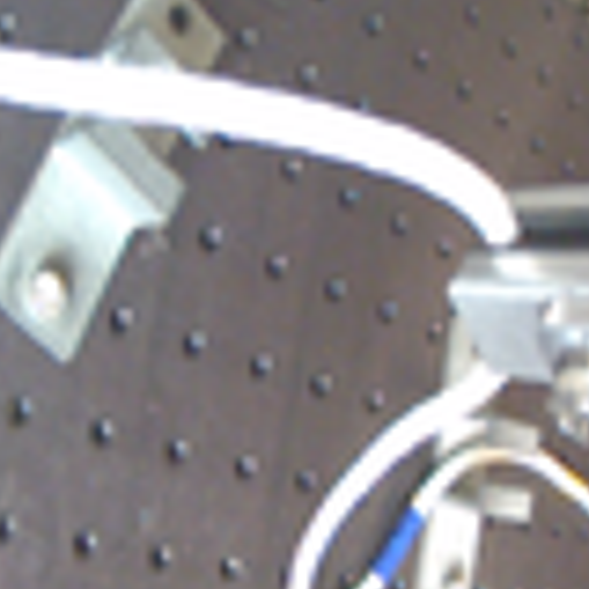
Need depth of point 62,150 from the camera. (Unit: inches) Around 7.9 inches.
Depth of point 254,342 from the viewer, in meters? About 0.243 meters from the camera.
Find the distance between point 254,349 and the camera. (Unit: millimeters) Looks like 243 millimeters.
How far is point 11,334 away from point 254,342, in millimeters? Somewhere around 78 millimeters.
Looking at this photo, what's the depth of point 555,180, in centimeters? That's 33.0 centimeters.
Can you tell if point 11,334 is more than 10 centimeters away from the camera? Yes.
